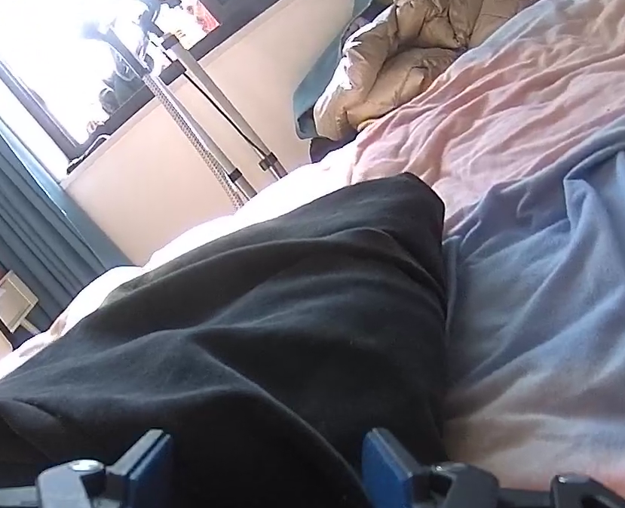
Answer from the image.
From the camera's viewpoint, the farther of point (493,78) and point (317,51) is point (317,51).
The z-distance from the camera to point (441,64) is 115 centimetres.
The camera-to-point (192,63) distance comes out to 135 centimetres.
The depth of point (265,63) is 170 centimetres.
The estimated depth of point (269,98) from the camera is 173 centimetres.
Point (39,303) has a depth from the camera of 191 centimetres.
